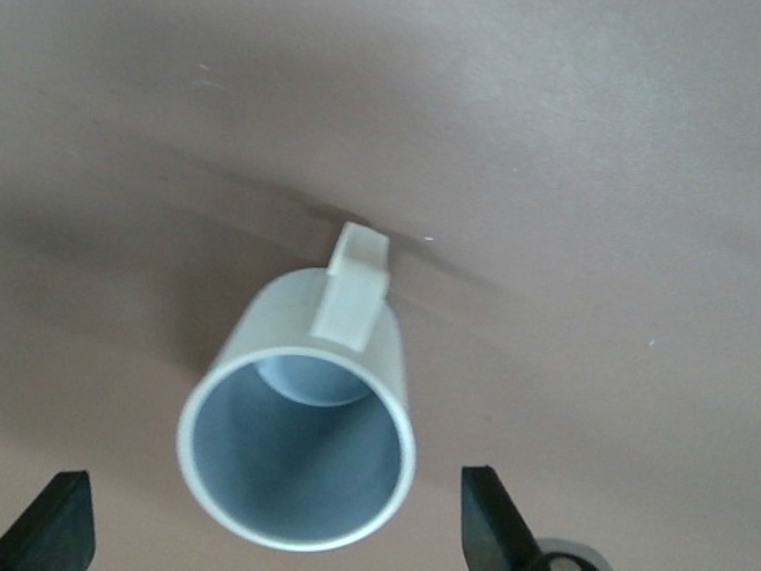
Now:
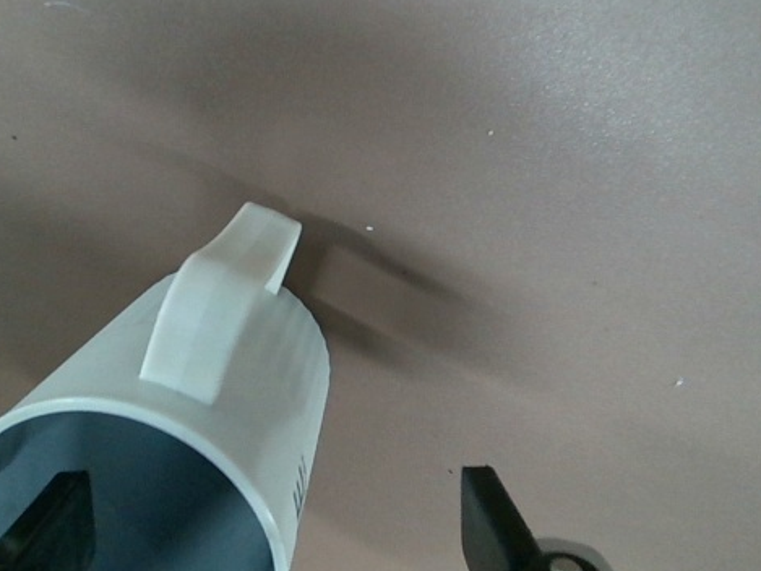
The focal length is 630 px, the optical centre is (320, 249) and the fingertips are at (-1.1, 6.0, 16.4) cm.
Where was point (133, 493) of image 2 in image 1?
[295, 422]
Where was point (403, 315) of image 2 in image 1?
[455, 301]
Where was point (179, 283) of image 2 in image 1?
[337, 275]
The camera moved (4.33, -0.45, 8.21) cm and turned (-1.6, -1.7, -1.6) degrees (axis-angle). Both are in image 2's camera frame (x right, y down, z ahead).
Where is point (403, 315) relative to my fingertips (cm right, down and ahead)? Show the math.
Same point in image 1: (455, 301)
Lens distortion: small
Without the rotation = (455, 301) rotated by (1.6, 1.7, 1.6) degrees = (473, 288)
Disparity in x = 473 - 403 = 70 px
Pixels from centre = 473 - 320 = 153 px
Depth = (focal length · move right - pixels from centre · move ahead) / disparity = (630 · 4.33 - 153 · 8.21) / 70 = (2727.9 - 1256.13) / 70 = 1471.77 / 70 = 21.0 cm
Right of the camera = (x - centre x) · depth / focal length = (403 - 320) · 21.0 / 630 = 2.8 cm
Down from the camera = (y - centre y) · depth / focal length = (315 - 249) · 21.0 / 630 = 2.2 cm
Offset = (right, down, depth) - fingertips = (2.8, 2.2, 21.0) - (-1.1, 6.0, 16.4) = (3.9, -3.8, 4.6) cm
Between the fingers? no
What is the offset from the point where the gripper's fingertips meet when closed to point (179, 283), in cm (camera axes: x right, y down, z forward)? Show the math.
Same point in image 1: (337, 275)
Lens distortion: small
Without the rotation = (337, 275) rotated by (1.6, 1.7, 1.6) degrees = (355, 258)
Disparity in x = 355 - 179 = 176 px
Pixels from centre = 355 - 320 = 35 px
Depth = (focal length · move right - pixels from centre · move ahead) / disparity = (630 · 4.33 - 35 · 8.21) / 176 = (2727.9 - 287.35) / 176 = 2440.55 / 176 = 13.9 cm
Right of the camera = (x - centre x) · depth / focal length = (179 - 320) · 13.9 / 630 = -3.1 cm
Down from the camera = (y - centre y) · depth / focal length = (283 - 249) · 13.9 / 630 = 0.8 cm
Offset = (right, down, depth) - fingertips = (-3.1, 0.8, 13.9) - (-1.1, 6.0, 16.4) = (-2.0, -5.2, -2.5) cm
Between the fingers? no
